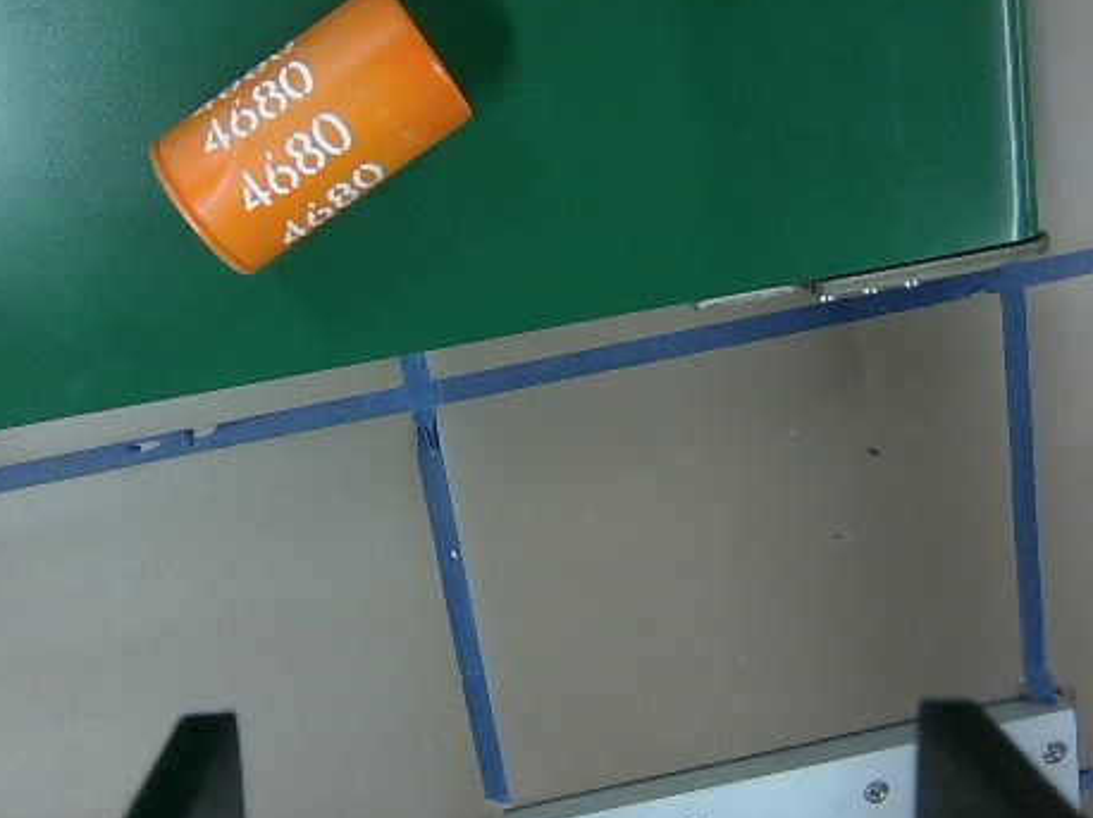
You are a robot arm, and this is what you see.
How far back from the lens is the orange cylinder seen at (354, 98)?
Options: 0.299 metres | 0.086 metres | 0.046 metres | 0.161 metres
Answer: 0.299 metres
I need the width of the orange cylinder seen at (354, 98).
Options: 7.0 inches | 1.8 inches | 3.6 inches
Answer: 1.8 inches
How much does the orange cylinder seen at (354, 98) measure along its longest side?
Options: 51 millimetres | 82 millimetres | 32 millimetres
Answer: 82 millimetres
